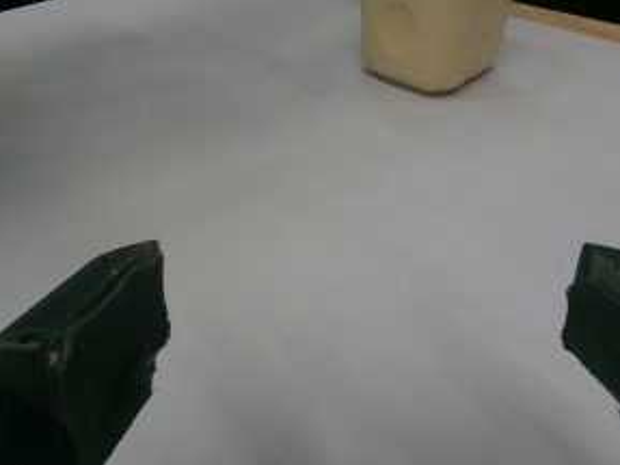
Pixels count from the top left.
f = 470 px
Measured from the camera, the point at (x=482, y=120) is 11.6 inches away.
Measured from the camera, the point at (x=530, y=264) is 8.1 inches away.
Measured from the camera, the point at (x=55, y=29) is 17.8 inches away.
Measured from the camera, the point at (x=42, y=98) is 13.8 inches away.
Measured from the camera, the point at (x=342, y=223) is 9.2 inches away.
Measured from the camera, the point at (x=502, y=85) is 12.9 inches away.
